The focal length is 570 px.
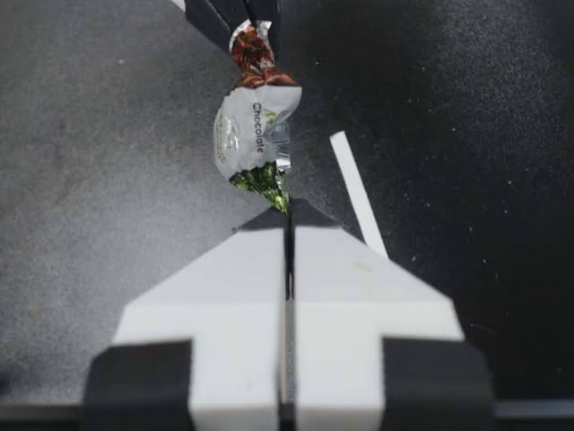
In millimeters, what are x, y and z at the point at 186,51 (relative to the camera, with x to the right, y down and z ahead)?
(-65, -113, 376)

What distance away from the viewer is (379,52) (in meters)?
0.334

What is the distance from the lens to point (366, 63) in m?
0.336

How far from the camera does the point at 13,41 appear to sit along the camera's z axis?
42.3cm

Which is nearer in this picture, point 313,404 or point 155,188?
point 313,404

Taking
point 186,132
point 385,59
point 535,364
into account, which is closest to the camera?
point 535,364

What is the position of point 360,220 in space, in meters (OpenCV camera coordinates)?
(0.043, -0.002, 0.324)

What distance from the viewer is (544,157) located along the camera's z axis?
0.977 ft

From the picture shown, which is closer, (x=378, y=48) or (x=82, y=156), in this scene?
(x=378, y=48)

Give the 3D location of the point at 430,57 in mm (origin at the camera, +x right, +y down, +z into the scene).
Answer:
(83, -95, 324)

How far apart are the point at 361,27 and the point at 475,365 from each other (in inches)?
12.12

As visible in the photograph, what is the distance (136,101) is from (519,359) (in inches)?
11.09

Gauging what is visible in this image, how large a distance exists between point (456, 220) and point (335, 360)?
0.259m

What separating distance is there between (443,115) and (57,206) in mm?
259

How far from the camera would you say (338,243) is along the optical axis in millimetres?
89

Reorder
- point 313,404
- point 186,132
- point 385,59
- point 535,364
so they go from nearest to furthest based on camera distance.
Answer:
point 313,404 < point 535,364 < point 385,59 < point 186,132

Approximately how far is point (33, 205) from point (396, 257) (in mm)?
253

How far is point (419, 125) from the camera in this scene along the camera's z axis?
0.321 meters

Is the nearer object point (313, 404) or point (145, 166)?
point (313, 404)

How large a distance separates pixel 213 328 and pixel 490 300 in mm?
257

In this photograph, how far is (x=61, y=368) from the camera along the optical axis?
0.373 m

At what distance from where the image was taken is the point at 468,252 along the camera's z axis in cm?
30.3

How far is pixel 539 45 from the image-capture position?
307mm
